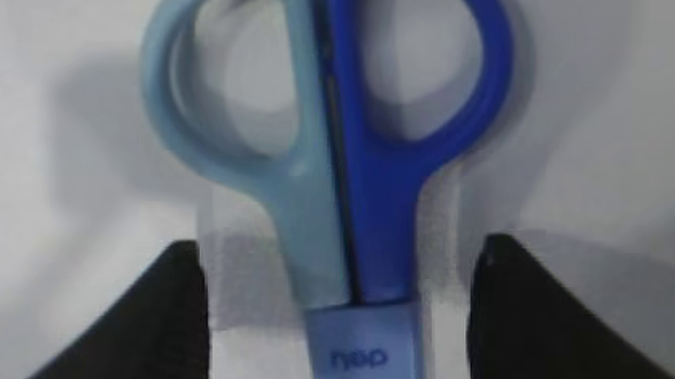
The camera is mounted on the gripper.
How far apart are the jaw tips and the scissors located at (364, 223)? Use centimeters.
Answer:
Estimated at 0.8 cm.
